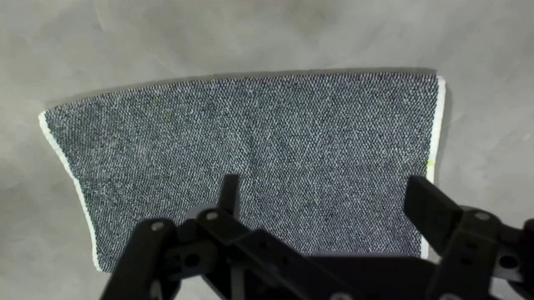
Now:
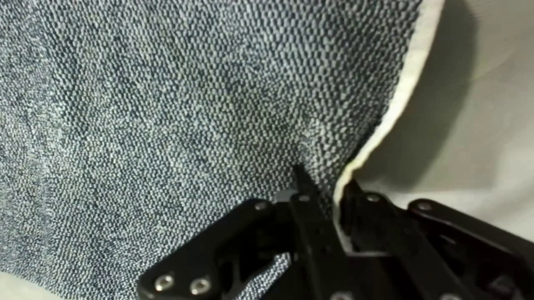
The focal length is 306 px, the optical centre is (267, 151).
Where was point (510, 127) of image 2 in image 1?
[465, 141]
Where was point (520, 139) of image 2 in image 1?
[469, 145]
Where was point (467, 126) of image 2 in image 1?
[448, 143]
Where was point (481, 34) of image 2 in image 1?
[451, 107]
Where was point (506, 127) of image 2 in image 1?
[463, 141]
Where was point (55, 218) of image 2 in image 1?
hidden
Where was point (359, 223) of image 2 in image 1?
on the gripper
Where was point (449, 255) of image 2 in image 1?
on the gripper
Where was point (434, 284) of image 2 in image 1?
on the gripper
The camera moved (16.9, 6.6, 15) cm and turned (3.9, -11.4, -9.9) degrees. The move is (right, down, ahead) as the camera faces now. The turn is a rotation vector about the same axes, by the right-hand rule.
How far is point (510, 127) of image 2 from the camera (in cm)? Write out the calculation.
Match in image 1: (465, 141)
Lens distortion: small
Corrected for the turn = (465, 141) rotated by (-3.9, 11.4, 9.9) degrees = (563, 208)
Disparity in y = 208 - 127 = 81 px
Pixels from centre = 208 - 151 = 57 px
Depth = (focal length * move down - pixels from centre * move ahead) / disparity = (306 * 6.6 - 57 * 15) / 81 = (2019.6 - 855) / 81 = 1164.6 / 81 = 14.4 cm
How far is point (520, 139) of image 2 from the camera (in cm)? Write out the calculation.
Match in image 1: (469, 145)
Lens distortion: small
Corrected for the turn = (469, 145) rotated by (-3.9, 11.4, 9.9) degrees = (568, 214)
Disparity in y = 214 - 139 = 75 px
Pixels from centre = 214 - 151 = 63 px
Depth = (focal length * move down - pixels from centre * move ahead) / disparity = (306 * 6.6 - 63 * 15) / 75 = (2019.6 - 945) / 75 = 1074.6 / 75 = 14.3 cm
